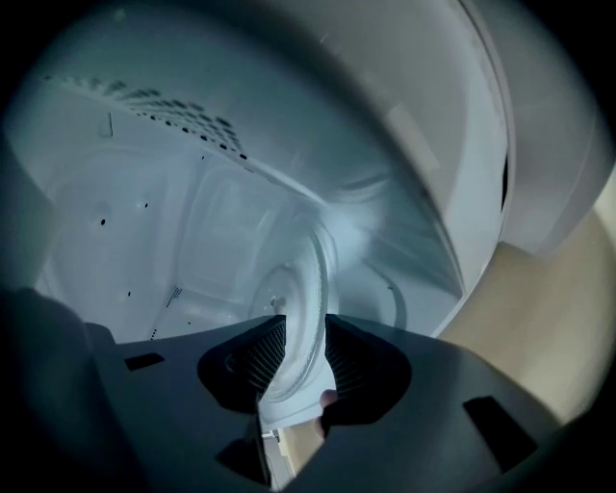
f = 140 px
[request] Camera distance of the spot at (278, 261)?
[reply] Its depth is about 25.2 centimetres.
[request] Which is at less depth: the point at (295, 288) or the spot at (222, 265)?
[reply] It looks like the point at (295, 288) is nearer.
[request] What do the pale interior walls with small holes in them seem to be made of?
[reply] They seem to be made of painted or coated metal.
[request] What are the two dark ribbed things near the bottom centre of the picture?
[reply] They are the gripper's two finger pads, facing each other.
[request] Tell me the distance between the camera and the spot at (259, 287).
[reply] Somewhere near 28.0 centimetres.
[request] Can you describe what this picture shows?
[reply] A wide-angle view past a gripper's two fingers into the pale interior of what looks like an appliance, with small holes in its walls and a beige surface outside to the right.
